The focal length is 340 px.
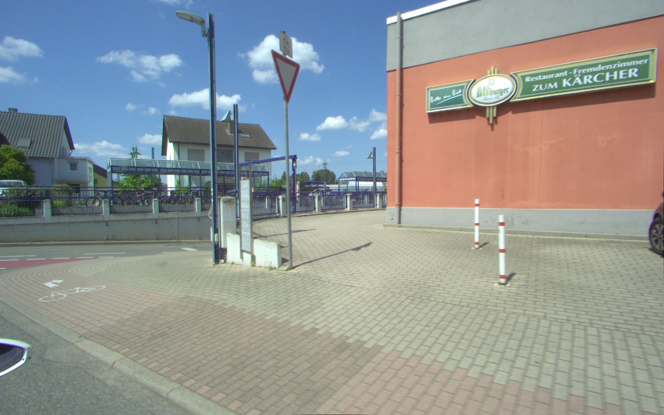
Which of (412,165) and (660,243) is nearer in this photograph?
(660,243)

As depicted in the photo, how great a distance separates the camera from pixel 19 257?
39.8 ft

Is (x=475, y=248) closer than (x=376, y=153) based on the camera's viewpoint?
Yes

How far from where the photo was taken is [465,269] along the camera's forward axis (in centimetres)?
540

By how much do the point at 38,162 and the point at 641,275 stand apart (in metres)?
43.4

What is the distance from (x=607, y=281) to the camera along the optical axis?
454 cm

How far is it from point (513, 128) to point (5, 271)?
43.3 feet

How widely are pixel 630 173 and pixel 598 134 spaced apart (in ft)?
3.01

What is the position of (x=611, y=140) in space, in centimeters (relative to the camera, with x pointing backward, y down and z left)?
(-668, -139, -550)

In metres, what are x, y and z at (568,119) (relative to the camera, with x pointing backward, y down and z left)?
(-7.04, -1.88, -4.90)

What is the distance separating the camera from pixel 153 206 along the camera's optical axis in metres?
21.1

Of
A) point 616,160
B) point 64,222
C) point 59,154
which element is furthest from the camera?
point 59,154

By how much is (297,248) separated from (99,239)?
17.4 metres

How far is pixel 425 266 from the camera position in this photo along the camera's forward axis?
5.70m

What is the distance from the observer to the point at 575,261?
5435mm

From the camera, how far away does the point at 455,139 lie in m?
8.24

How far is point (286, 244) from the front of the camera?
25.2 feet

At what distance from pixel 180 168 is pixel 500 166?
22.1 m

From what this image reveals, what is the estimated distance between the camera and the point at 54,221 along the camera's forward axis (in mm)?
18025

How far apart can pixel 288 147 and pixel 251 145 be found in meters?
38.6

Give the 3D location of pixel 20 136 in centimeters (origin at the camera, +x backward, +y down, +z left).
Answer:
(-3323, -726, 3054)

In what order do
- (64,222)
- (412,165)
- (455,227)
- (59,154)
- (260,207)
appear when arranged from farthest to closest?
(59,154) > (64,222) > (260,207) > (412,165) > (455,227)
